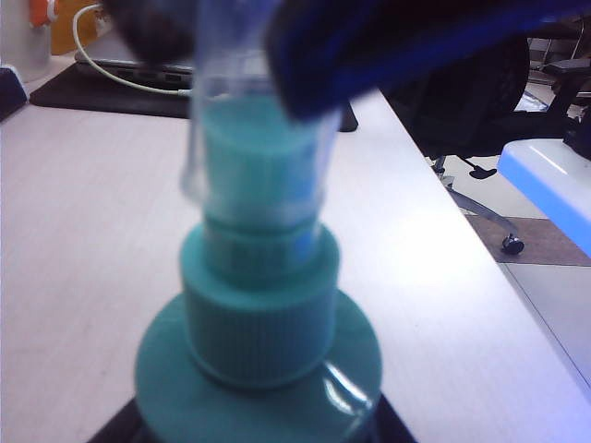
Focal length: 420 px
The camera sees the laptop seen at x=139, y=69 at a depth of 36.9 cm.
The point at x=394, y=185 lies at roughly 28.6 cm from the camera.
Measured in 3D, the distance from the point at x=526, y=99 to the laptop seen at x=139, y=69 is 114.7 cm.
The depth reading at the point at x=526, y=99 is 118.9 cm.
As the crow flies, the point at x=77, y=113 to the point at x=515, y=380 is 33.7 cm.
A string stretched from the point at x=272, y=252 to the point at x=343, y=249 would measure 15.7 cm.
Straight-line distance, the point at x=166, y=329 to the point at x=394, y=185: 22.9 cm.
